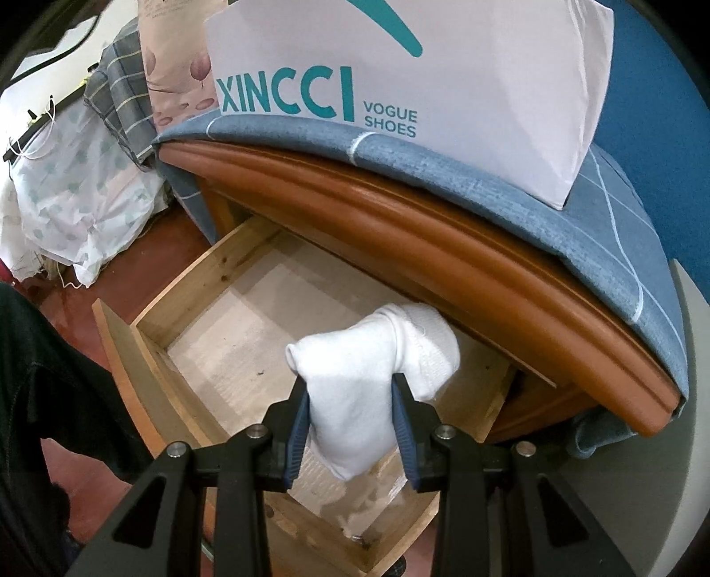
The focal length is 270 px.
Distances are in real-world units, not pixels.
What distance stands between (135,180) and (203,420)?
1.051 m

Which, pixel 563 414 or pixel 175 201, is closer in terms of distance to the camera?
pixel 563 414

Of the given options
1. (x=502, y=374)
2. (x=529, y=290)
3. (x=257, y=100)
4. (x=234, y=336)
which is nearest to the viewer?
(x=529, y=290)

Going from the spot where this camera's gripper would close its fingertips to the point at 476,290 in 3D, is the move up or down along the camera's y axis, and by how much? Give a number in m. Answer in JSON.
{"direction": "up", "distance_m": 0.042}

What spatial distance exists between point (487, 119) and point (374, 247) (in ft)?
0.269

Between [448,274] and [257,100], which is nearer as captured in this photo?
[448,274]

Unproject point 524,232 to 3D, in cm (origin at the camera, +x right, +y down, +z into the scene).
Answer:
(5.8, -2.5, 7.5)

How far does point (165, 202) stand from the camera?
888mm

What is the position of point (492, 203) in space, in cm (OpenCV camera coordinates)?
(4.8, -3.5, 7.9)

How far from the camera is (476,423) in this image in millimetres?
203

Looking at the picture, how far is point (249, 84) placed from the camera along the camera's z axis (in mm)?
153

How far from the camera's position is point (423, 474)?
0.212ft

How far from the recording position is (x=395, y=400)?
0.352ft

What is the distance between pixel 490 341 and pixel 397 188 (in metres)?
0.111

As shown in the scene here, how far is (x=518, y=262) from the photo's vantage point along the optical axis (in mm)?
82

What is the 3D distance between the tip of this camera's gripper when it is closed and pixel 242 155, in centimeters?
14.7

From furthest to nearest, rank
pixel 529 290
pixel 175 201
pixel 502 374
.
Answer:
pixel 175 201
pixel 502 374
pixel 529 290

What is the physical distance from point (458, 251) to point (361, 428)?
0.083 metres

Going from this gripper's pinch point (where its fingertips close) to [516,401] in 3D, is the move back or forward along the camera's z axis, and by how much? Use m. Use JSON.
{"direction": "forward", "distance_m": 0.059}

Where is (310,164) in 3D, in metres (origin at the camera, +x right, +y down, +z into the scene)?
(-0.020, -0.069, 0.119)

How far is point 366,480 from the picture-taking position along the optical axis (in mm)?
228

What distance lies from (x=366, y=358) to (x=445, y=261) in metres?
0.052

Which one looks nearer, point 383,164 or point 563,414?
point 383,164

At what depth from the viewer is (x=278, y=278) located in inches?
14.47

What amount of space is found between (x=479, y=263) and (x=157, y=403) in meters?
0.246

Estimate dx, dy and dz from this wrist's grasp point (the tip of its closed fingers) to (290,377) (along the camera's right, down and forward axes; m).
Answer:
(-0.067, 0.042, 0.162)

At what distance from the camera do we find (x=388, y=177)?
105 mm
